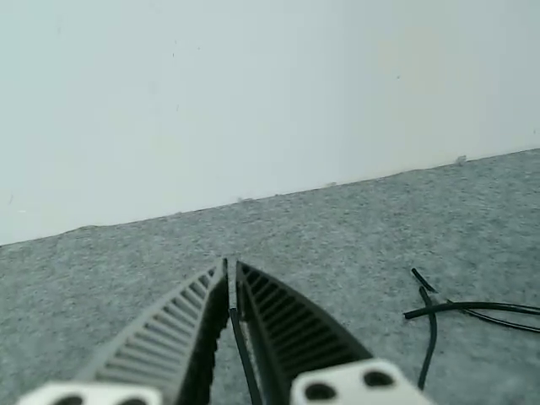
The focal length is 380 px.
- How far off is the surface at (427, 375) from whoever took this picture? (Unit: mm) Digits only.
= 245
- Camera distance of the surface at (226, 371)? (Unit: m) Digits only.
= 0.259
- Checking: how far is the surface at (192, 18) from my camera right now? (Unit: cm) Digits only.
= 38.3
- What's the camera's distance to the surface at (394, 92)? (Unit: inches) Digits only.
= 18.7
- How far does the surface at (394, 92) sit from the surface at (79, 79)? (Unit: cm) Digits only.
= 35.8
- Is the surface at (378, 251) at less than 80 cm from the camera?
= yes
